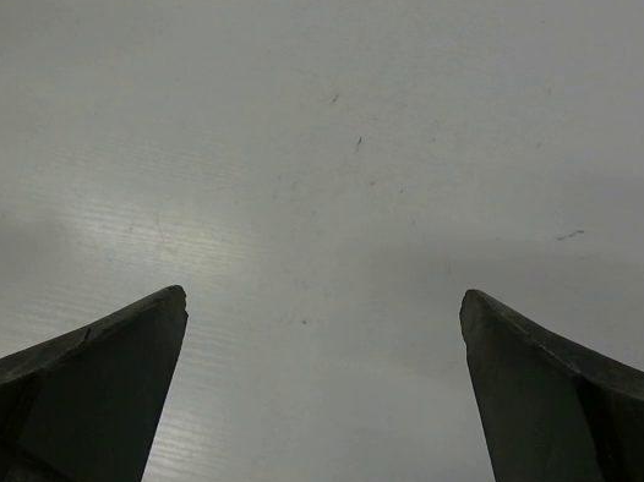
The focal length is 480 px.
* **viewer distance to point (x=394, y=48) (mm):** 329
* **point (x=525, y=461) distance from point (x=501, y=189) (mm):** 239
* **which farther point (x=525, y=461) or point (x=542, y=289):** point (x=542, y=289)
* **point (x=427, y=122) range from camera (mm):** 318
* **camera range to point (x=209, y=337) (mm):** 298
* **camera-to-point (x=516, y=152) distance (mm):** 312
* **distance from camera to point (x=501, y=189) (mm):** 308
